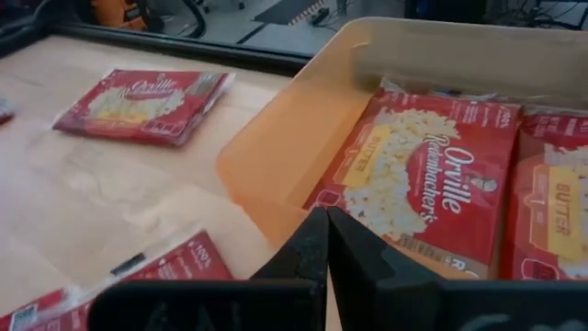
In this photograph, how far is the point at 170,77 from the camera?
0.322m

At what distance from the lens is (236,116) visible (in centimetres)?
27.8

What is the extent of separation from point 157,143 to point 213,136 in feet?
0.171

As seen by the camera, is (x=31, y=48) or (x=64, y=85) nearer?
(x=64, y=85)

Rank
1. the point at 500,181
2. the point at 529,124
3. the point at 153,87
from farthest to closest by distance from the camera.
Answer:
the point at 153,87, the point at 529,124, the point at 500,181

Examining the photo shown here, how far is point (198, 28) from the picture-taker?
2.551 m

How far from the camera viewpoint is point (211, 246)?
17.3cm

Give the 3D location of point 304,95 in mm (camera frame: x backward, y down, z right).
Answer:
(-203, -49, 7)

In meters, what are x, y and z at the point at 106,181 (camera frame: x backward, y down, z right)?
(-0.242, 0.012, -0.154)

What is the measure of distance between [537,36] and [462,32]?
4.1 centimetres

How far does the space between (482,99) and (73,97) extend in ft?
1.380

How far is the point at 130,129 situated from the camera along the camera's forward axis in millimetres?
272

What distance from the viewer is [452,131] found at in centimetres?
18.9

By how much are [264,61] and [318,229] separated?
0.886 feet

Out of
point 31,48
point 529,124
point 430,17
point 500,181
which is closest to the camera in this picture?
point 500,181

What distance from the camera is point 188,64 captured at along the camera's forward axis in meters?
0.365

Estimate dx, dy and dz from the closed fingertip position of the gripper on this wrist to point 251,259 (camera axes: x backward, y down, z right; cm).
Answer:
(-6.6, 3.6, -3.6)

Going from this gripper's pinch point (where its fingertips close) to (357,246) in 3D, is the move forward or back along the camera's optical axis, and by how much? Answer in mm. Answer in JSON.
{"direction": "back", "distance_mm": 36}

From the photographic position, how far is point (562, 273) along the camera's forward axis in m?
0.129

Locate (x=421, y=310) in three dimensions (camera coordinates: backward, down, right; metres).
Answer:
(-0.041, 0.020, 0.017)

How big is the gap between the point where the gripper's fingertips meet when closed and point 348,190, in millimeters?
70

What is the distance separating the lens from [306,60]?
0.976 feet

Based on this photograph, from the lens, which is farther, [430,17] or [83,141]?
[430,17]

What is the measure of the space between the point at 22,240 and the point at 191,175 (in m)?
0.125

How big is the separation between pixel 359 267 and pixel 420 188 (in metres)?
0.116

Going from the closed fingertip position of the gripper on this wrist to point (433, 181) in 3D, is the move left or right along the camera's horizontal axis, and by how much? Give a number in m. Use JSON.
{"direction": "right", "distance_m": 0.068}

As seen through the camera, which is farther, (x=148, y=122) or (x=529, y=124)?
(x=148, y=122)
